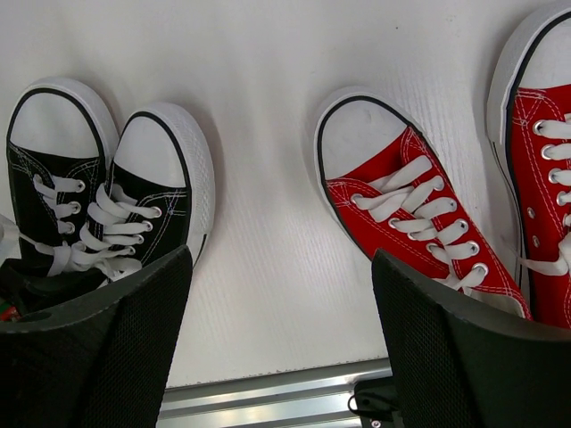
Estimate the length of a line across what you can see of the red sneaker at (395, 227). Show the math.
Real size ≈ 7.8 cm
Endpoints: (361, 248), (454, 191)
Size in the image = √((454 - 361)² + (248 - 191)²) = 109 px
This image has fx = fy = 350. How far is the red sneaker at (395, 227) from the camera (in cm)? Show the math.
Depth = focal length × real size / size in the image = 350 × 7.8 / 109 = 25.0 cm
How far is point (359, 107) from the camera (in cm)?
23.4
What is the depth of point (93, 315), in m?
0.08
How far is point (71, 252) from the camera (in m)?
0.27
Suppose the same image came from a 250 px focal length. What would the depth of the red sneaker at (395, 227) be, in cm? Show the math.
Depth = focal length × real size / size in the image = 250 × 7.8 / 109 = 17.9 cm
